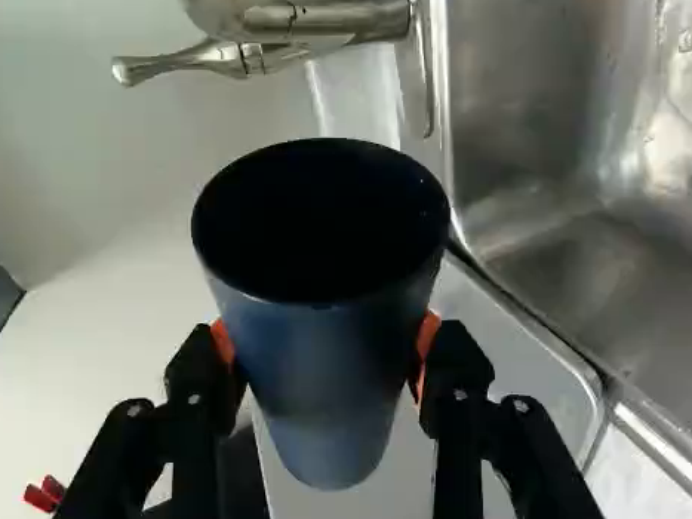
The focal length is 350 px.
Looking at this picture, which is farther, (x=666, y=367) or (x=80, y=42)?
(x=80, y=42)

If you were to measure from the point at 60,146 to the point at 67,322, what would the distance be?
24.7 centimetres

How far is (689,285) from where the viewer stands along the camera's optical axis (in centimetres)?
32.1

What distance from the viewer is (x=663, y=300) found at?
321 millimetres

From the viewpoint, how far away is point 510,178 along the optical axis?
1.359ft

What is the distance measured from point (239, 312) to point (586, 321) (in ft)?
1.097

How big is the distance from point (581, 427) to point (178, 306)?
509 millimetres

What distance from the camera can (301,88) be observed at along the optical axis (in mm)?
440

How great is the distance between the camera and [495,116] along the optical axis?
0.371m

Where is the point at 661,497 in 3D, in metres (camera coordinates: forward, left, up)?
(0.287, -0.243, -0.184)

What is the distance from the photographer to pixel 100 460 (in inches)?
4.00

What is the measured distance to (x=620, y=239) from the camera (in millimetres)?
375

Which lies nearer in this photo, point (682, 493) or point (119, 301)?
point (682, 493)

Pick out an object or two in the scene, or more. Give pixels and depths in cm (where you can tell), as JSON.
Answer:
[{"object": "sink", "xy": [534, 98], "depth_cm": 37.1}, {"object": "cup", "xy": [334, 423]}]

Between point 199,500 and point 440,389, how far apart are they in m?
0.083

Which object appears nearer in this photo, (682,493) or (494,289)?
(682,493)

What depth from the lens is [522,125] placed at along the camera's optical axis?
1.261 ft

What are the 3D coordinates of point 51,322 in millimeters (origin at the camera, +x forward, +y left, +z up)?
(466, 406, -87)
